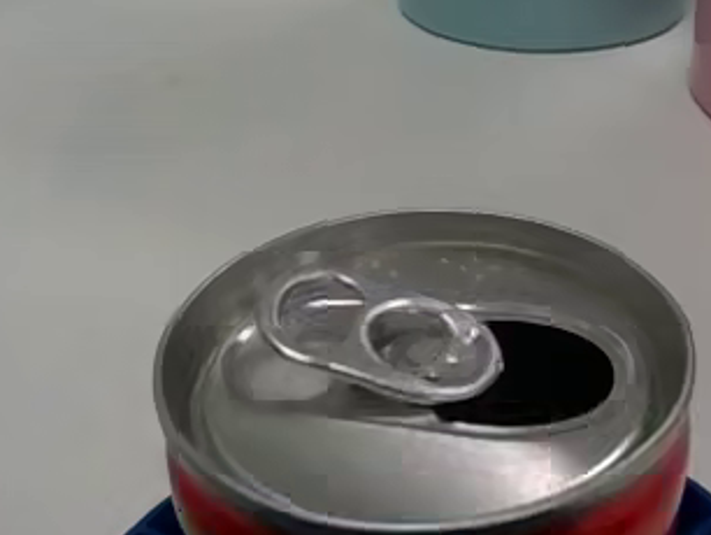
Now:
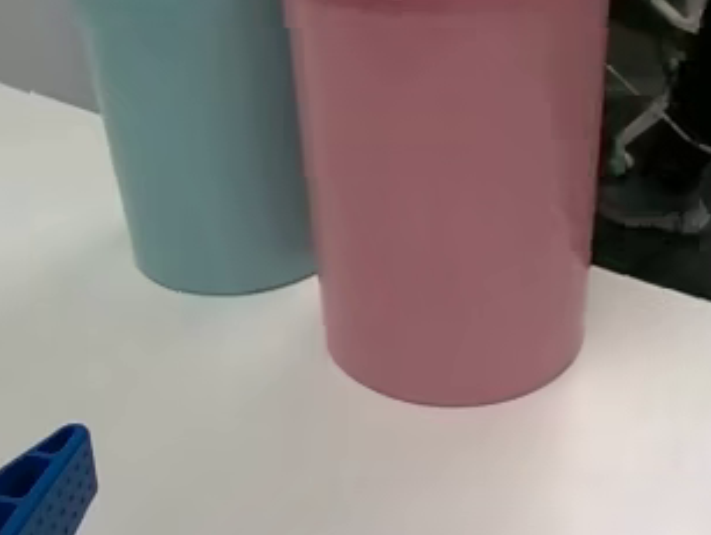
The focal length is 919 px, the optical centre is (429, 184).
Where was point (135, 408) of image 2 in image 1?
[444, 158]
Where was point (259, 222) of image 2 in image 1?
out of view
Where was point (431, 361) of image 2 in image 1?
out of view
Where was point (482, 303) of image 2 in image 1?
out of view
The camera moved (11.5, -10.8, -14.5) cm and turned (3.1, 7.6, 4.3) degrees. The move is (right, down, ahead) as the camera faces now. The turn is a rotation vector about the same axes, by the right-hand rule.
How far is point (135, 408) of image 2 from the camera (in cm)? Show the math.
In image 1: (444, 158)
Lens distortion: small
Without the rotation = (444, 158) rotated by (-3.1, -7.6, -4.3) degrees = (322, 211)
Shift in y = 211 − 408 = -197 px
Pixels from centre = 211 − 184 = 27 px
Depth = (focal length × move down − pixels from centre × move ahead) ÷ shift = (919 × (-10.8) − 27 × (-14.5)) ÷ (-197) = (-9925.2 − (-391.5)) ÷ (-197) = -9533.7 ÷ (-197) = 48.4 cm
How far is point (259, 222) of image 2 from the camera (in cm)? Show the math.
In image 1: out of view, so can't triangulate
Estimated depth ≈ 55.2 cm
